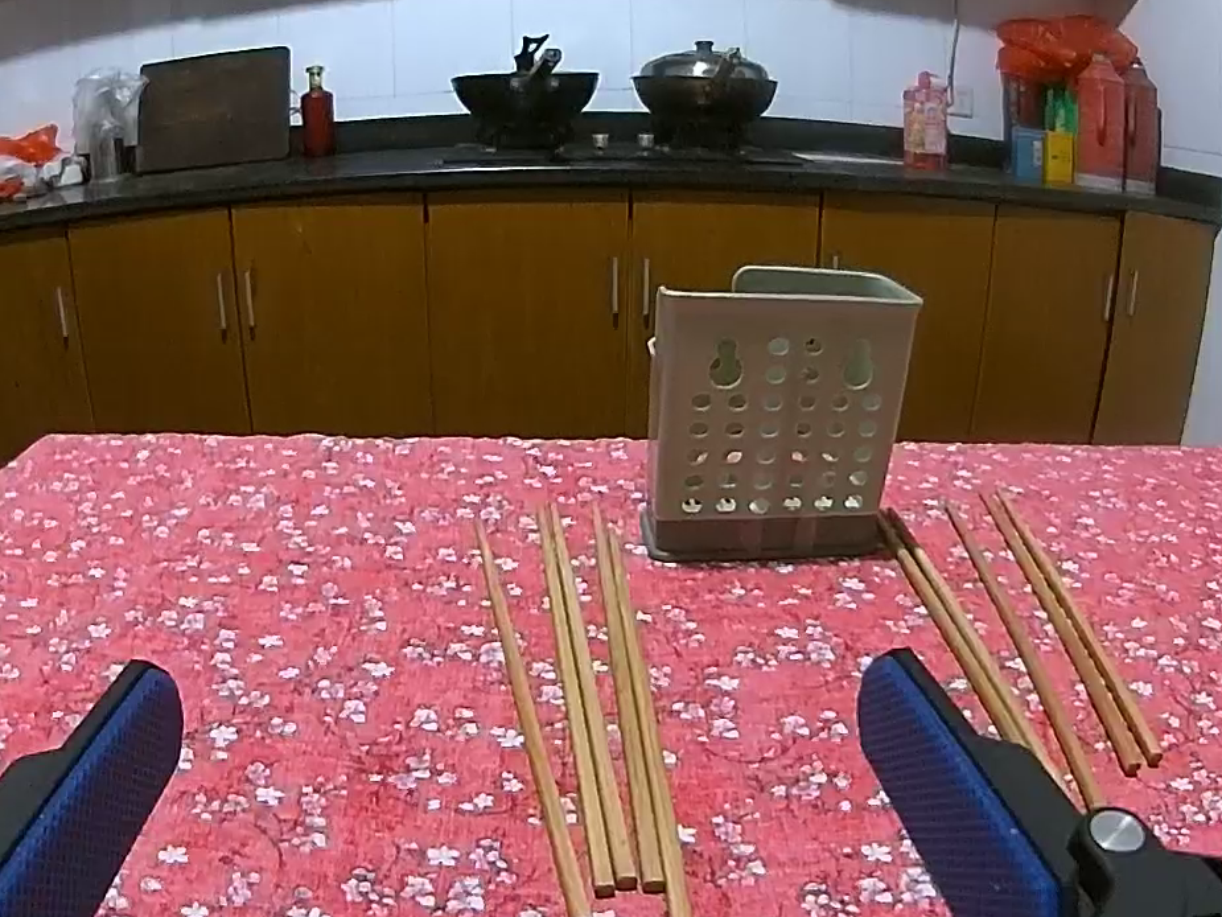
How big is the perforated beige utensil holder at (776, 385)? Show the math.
Real span ≈ 15.8 cm
Edge pixels: (777, 558), (788, 269)
Span in the image = sqrt((788 - 777)^2 + (558 - 269)^2) = 289 px
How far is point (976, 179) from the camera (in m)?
1.566
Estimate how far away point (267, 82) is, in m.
1.875
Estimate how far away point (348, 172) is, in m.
1.515
